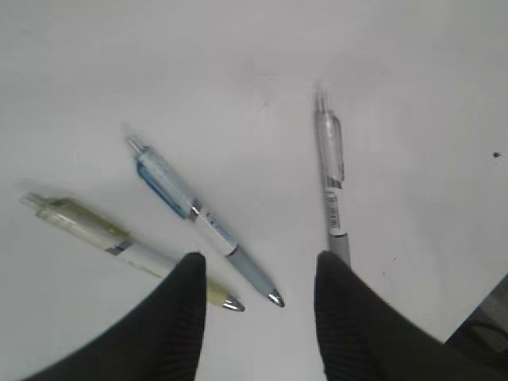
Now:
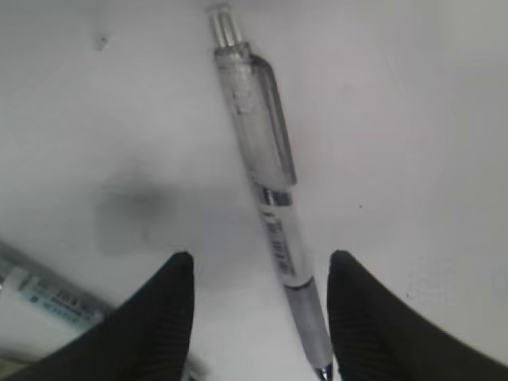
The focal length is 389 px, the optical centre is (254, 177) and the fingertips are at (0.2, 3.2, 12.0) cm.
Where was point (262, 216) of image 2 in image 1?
[325, 194]
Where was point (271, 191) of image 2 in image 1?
[334, 180]
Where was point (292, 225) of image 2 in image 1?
[341, 200]
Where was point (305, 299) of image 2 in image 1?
[342, 243]
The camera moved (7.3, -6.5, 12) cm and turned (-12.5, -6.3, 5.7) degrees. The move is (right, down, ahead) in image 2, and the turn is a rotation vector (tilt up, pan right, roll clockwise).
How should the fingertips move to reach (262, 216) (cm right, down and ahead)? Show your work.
In image 1: (325, 194)
Lens distortion: small
With the camera's turn undone = (325, 194) rotated by (12.5, 6.3, -5.7) degrees = (369, 98)
Disparity in y = 98 - 216 = -118 px
Pixels from centre = 98 - 177 = -79 px
Depth = (focal length * move down - pixels from centre * move ahead) / disparity = (389 * (-6.5) - (-79) * 12) / (-118) = (-2528.5 - (-948)) / (-118) = -1580.5 / (-118) = 13.4 cm
Right of the camera = (x - centre x) * depth / focal length = (262 - 254) * 13.4 / 389 = 0.3 cm
Down from the camera = (y - centre y) * depth / focal length = (216 - 177) * 13.4 / 389 = 1.3 cm
From the fingertips = (right, down, depth) - fingertips = (0.3, 1.3, 13.4) - (0.2, 3.2, 12.0) = (0.1, -1.9, 1.4) cm
If I closed now, would that point be between the fingertips? no
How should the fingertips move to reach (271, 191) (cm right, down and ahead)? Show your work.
In image 1: (334, 180)
Lens distortion: small
With the camera's turn undone = (334, 180) rotated by (12.5, 6.3, -5.7) degrees = (378, 82)
Disparity in y = 82 - 191 = -109 px
Pixels from centre = 82 - 177 = -95 px
Depth = (focal length * move down - pixels from centre * move ahead) / disparity = (389 * (-6.5) - (-95) * 12) / (-109) = (-2528.5 - (-1140)) / (-109) = -1388.5 / (-109) = 12.7 cm
Right of the camera = (x - centre x) * depth / focal length = (271 - 254) * 12.7 / 389 = 0.6 cm
Down from the camera = (y - centre y) * depth / focal length = (191 - 177) * 12.7 / 389 = 0.5 cm
From the fingertips = (right, down, depth) - fingertips = (0.6, 0.5, 12.7) - (0.2, 3.2, 12.0) = (0.4, -2.7, 0.7) cm
If I closed now, would that point be between the fingertips? no
